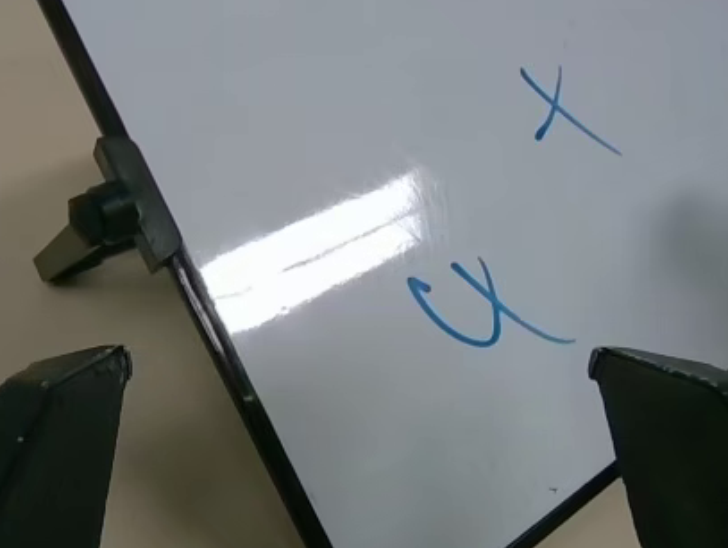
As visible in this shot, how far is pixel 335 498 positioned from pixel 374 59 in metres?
0.125

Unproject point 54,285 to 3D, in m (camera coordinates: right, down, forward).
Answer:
(-0.107, 0.004, 0.237)

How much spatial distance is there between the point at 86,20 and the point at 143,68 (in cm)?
1.8

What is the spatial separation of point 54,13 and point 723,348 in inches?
9.04

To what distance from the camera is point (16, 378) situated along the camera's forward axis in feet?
0.252

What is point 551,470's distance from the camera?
0.199 metres

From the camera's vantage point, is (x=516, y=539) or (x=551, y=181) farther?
(x=551, y=181)

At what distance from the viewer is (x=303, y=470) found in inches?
6.55

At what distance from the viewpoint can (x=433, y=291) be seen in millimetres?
198

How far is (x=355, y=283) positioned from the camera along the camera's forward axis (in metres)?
0.187

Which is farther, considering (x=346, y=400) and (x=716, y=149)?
(x=716, y=149)

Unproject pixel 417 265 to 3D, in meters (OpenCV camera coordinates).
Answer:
(0.014, -0.002, 0.198)

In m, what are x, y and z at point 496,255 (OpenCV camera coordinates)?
(0.038, -0.005, 0.212)

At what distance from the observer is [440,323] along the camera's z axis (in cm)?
19.6

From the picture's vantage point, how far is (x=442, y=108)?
21.8 centimetres

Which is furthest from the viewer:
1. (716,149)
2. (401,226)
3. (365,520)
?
(716,149)

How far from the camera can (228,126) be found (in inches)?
7.17

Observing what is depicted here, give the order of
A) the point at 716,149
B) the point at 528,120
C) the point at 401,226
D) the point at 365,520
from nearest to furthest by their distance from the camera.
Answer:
the point at 365,520 < the point at 401,226 < the point at 528,120 < the point at 716,149

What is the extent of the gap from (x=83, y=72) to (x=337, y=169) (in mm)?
69

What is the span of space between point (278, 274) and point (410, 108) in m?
0.069

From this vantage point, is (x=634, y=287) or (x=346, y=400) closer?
(x=346, y=400)

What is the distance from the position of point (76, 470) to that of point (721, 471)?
0.235 feet

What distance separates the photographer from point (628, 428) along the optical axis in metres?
0.099
